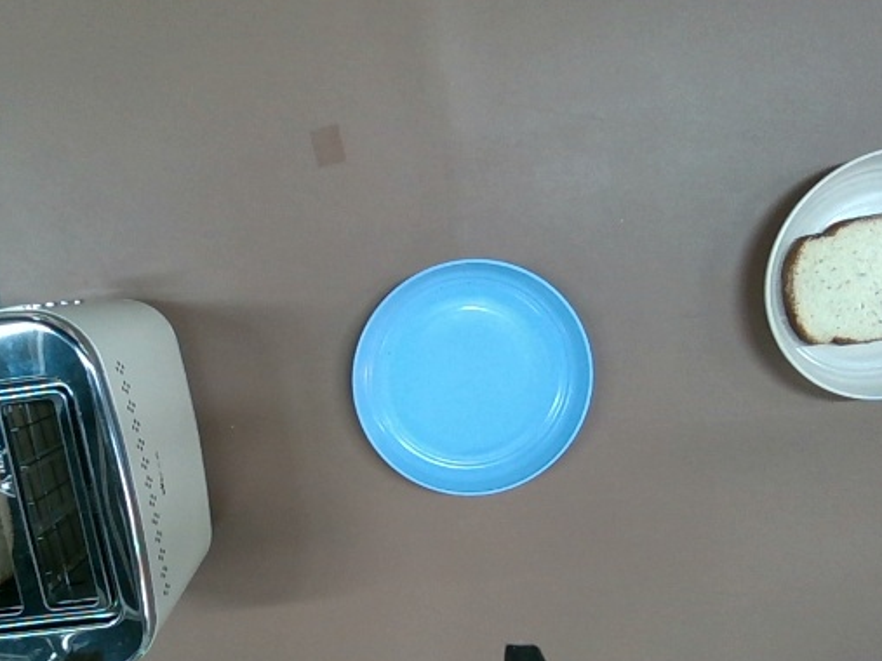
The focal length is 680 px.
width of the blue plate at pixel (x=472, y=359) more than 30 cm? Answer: no
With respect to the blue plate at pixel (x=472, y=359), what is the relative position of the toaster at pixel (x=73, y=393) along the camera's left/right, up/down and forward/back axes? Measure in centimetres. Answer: 27.2 left; 3.2 down; 16.4 back
